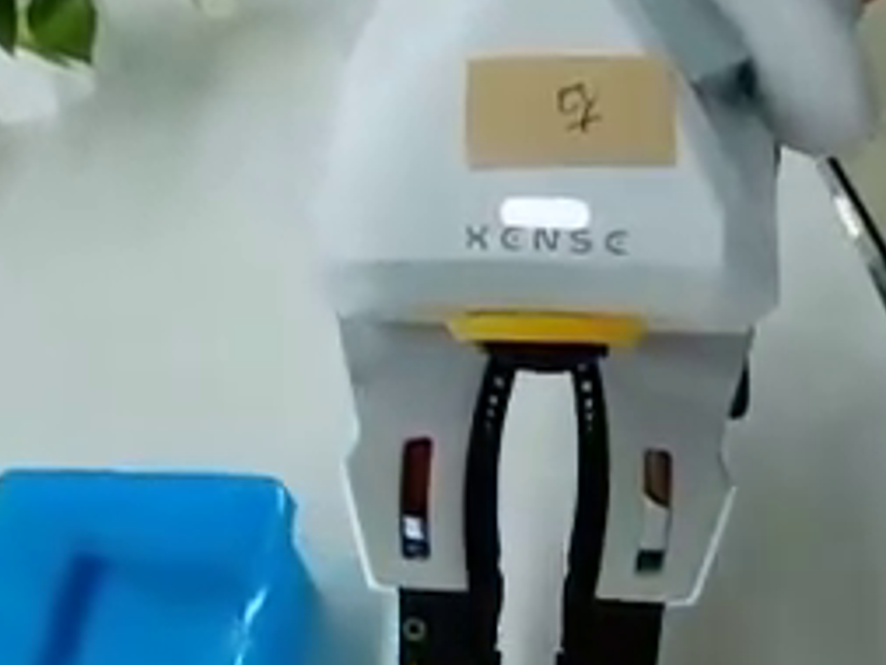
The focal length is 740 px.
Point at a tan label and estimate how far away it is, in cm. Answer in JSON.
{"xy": [544, 110], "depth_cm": 8.6}
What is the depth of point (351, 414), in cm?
30.3
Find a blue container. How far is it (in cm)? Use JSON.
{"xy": [113, 593], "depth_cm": 24.2}
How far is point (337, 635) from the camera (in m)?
0.237
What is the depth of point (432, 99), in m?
0.087
